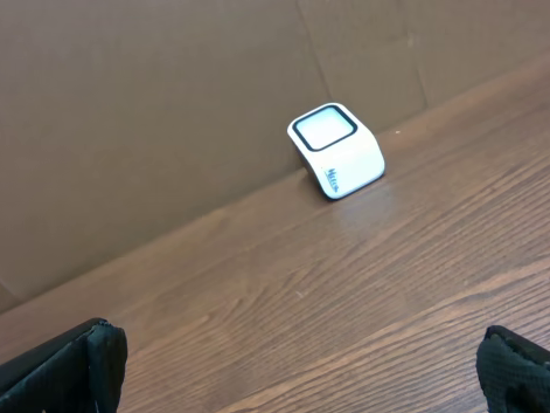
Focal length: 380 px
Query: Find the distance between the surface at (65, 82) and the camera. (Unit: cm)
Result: 55.6
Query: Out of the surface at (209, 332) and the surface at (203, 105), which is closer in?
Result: surface at (209, 332)
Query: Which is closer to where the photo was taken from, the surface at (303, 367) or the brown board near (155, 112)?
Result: surface at (303, 367)
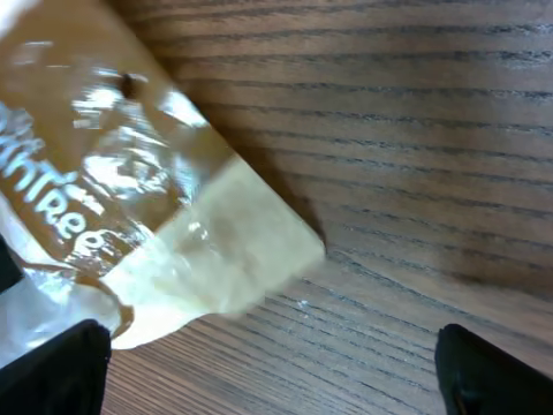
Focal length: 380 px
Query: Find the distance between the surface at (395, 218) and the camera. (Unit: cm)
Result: 11.2
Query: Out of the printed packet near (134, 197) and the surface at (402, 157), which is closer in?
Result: surface at (402, 157)
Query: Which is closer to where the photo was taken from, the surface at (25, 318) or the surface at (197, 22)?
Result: surface at (197, 22)
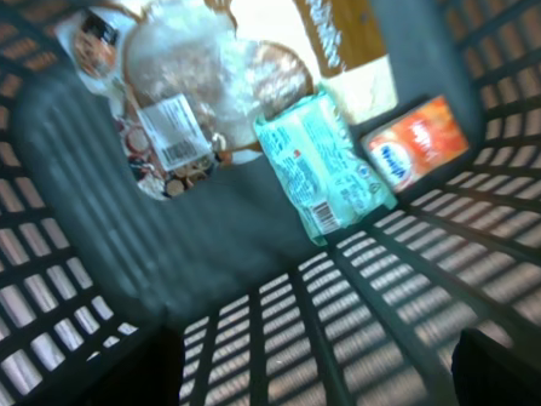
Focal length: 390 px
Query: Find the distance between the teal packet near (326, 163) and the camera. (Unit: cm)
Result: 32.2
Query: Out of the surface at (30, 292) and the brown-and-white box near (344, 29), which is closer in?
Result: surface at (30, 292)
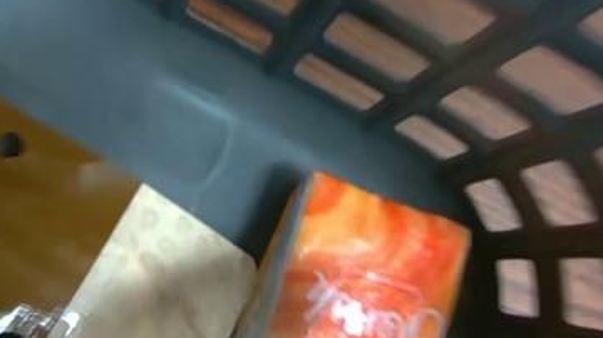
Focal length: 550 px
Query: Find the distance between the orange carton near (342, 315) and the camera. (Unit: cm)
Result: 14.8
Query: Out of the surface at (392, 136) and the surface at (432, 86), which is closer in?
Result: surface at (432, 86)
